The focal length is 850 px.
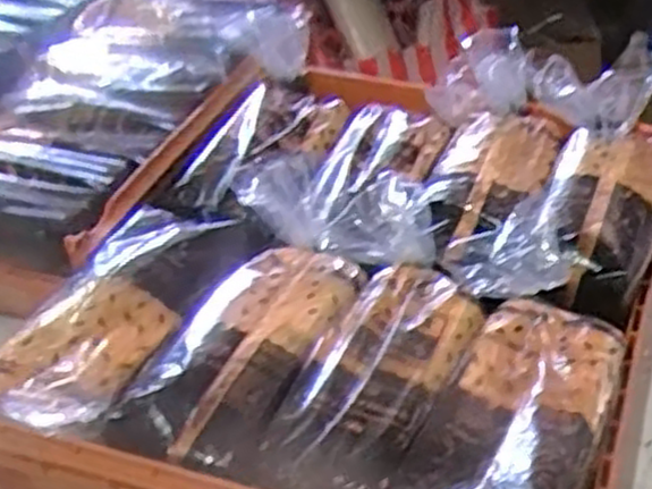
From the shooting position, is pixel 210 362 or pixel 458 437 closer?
pixel 458 437

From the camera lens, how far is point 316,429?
610 millimetres

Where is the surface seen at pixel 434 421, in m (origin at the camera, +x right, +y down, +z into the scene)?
(0.077, 0.125, 0.591)

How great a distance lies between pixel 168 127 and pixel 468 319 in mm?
405

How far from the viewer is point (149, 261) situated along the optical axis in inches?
29.46

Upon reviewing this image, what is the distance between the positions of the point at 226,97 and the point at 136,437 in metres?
0.43

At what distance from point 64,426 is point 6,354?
98 millimetres

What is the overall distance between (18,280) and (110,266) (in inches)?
7.47

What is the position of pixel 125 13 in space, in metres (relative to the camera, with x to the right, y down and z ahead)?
(-0.258, -0.304, 1.234)

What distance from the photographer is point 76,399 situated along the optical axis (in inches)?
24.88

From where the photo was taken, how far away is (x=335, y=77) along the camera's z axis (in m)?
0.97

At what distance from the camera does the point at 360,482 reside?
0.57 metres

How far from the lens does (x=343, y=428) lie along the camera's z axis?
603 mm

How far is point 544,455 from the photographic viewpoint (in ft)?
1.79

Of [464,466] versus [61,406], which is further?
[61,406]

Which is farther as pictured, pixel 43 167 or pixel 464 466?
pixel 43 167

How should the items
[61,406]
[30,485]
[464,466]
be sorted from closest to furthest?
[464,466] → [61,406] → [30,485]

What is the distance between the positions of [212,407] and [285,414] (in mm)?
51

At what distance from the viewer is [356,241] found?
75.5 cm

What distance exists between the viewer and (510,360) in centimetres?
64.7

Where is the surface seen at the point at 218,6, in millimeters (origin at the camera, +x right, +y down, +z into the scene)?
(-132, -306, 1180)

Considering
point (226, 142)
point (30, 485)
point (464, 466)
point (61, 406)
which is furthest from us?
point (226, 142)

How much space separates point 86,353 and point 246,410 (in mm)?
129
